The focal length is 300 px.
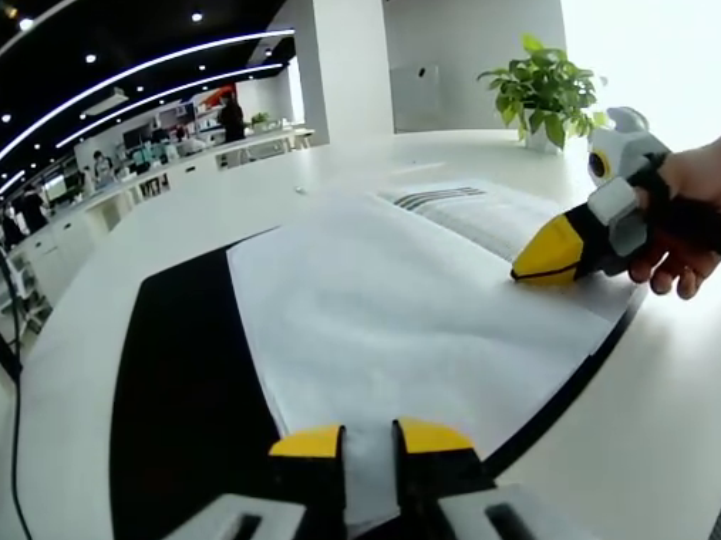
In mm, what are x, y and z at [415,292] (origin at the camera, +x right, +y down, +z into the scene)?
(36, 14, 193)

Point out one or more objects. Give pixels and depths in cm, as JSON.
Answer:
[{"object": "potted plant", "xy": [542, 90], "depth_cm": 58.9}]

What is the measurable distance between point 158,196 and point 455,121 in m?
2.916

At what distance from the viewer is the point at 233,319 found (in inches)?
7.87

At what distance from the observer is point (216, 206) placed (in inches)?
19.05

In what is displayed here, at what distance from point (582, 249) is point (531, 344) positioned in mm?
70

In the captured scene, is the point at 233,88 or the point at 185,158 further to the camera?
the point at 233,88

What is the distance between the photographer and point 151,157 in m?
4.259

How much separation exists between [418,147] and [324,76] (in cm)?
220.1

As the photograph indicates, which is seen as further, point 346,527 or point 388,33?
point 388,33

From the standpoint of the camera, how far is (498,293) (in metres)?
0.177

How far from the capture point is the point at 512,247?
222 millimetres

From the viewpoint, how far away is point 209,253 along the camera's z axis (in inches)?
12.10

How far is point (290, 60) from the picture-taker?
17.845 feet

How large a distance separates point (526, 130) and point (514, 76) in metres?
0.174

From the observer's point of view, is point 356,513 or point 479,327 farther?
point 479,327

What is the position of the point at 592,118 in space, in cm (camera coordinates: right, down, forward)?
(68.4, -47.0, 60.8)

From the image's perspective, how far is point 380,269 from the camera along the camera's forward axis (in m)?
0.223
